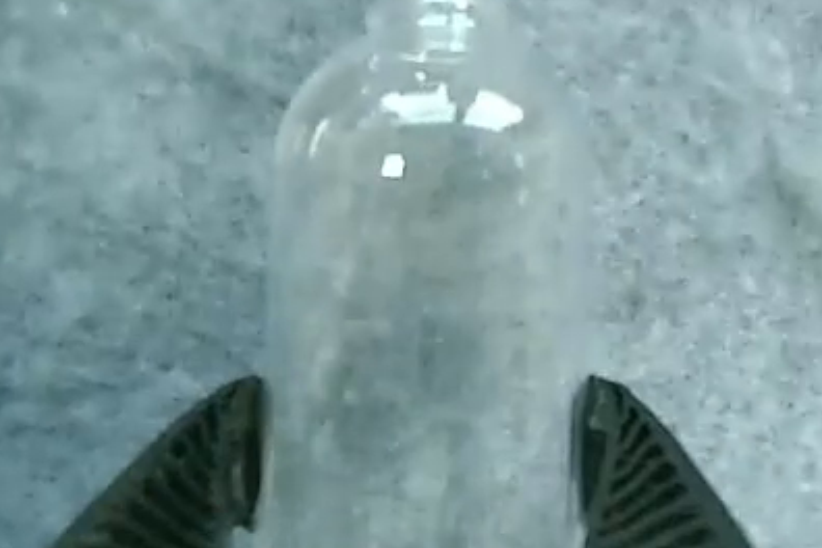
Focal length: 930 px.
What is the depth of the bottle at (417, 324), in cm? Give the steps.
Physical size ~ 4.6 cm
Opposite edges: (271, 316), (582, 334)
Size in pixels = sqrt((582 - 271)**2 + (334 - 316)**2) = 312 px
Depth = focal length * physical size / size in pixels = 930 * 4.6 / 312 = 13.7 cm
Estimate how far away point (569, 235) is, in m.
0.145
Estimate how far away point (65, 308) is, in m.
0.134
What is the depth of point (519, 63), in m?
0.146
